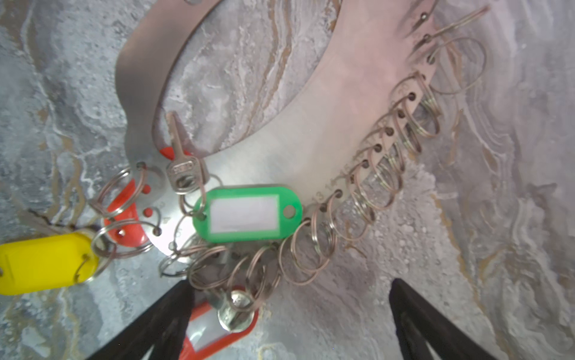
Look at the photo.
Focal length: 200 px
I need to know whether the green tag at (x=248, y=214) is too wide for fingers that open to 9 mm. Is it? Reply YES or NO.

YES

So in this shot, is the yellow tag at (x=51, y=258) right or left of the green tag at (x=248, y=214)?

left

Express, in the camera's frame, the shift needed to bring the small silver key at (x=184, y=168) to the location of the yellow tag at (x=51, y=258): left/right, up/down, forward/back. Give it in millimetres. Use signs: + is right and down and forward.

[-54, 37, -8]

